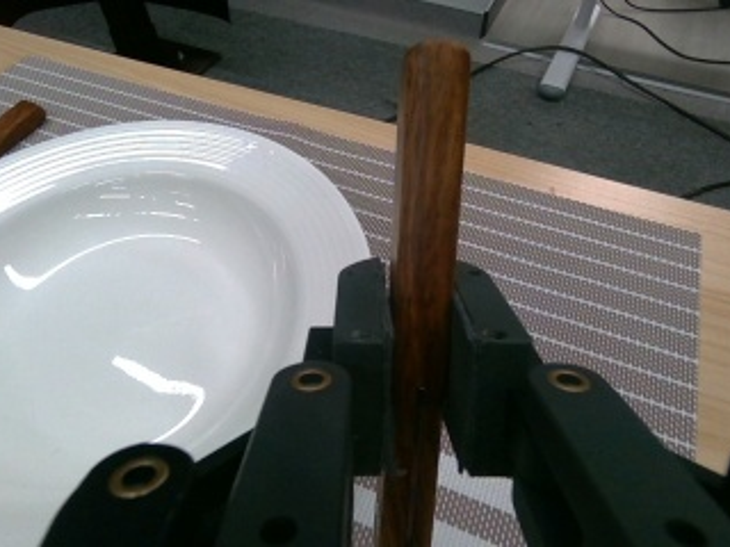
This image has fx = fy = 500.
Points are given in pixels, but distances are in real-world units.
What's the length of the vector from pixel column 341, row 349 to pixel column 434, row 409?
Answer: Roughly 0.9 inches in a straight line.
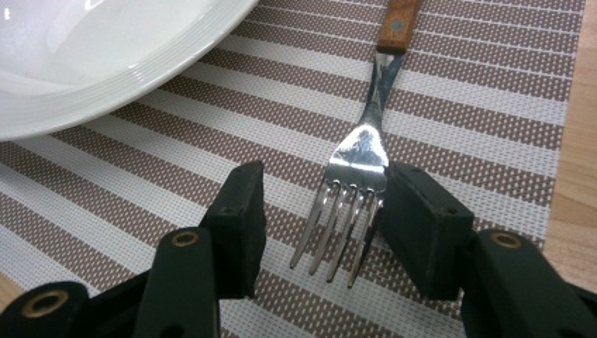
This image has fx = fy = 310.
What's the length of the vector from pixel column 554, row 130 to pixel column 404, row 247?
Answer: Roughly 3.2 inches in a straight line.
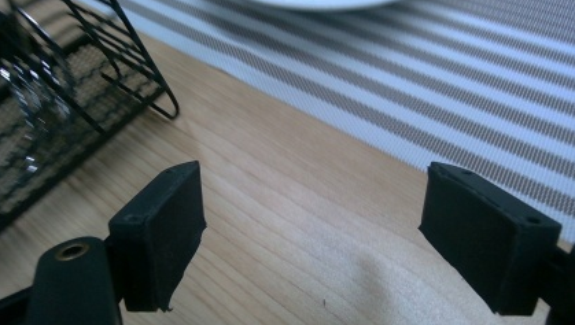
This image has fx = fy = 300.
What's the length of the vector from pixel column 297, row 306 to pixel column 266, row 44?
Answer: Roughly 7.1 inches in a straight line.
